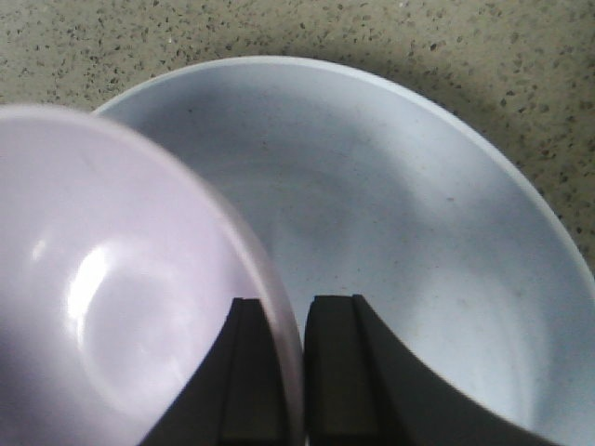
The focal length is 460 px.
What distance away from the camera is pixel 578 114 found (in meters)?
0.155

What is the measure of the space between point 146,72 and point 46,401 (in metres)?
0.140

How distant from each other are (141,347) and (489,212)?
12.2cm

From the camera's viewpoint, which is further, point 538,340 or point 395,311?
point 395,311

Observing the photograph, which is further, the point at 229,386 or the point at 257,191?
the point at 257,191

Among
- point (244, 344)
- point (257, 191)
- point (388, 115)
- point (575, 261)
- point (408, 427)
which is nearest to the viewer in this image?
point (408, 427)

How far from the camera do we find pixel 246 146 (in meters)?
0.176

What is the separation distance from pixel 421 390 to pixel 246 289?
0.218 feet

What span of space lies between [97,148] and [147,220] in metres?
0.029

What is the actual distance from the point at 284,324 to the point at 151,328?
0.079 meters

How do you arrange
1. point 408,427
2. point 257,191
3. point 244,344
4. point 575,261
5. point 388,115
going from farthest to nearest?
1. point 257,191
2. point 388,115
3. point 575,261
4. point 244,344
5. point 408,427

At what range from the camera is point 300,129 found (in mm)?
167

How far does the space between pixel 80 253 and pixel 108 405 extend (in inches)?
2.08

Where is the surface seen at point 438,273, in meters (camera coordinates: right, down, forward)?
(0.047, 0.022, 0.154)

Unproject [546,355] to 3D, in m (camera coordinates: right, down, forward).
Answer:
(0.071, 0.043, 0.135)

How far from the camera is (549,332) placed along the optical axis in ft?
0.438

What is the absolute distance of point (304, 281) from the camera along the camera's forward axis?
0.169 meters

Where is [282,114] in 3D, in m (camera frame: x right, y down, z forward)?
(-0.006, -0.034, 0.167)

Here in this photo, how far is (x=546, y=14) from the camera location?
0.163 m

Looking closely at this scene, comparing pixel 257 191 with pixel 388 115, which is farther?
pixel 257 191

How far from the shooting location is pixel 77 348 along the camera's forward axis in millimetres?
161

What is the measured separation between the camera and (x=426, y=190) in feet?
0.504

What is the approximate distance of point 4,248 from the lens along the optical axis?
151 mm
